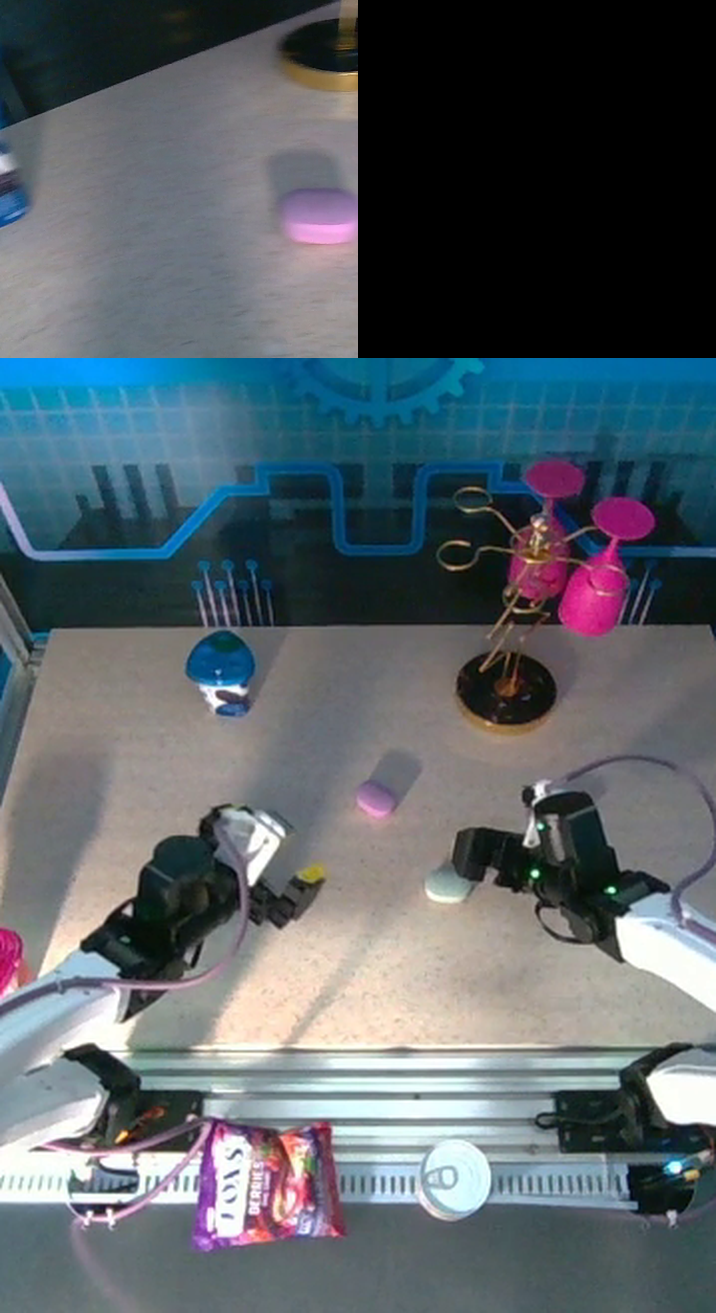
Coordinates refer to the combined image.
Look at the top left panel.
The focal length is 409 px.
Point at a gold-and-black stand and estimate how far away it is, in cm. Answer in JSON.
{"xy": [347, 53], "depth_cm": 45.4}
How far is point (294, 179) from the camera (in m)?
0.35
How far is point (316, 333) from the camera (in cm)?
25.3
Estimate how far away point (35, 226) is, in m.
0.37
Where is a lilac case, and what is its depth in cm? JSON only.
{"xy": [323, 216], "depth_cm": 28.6}
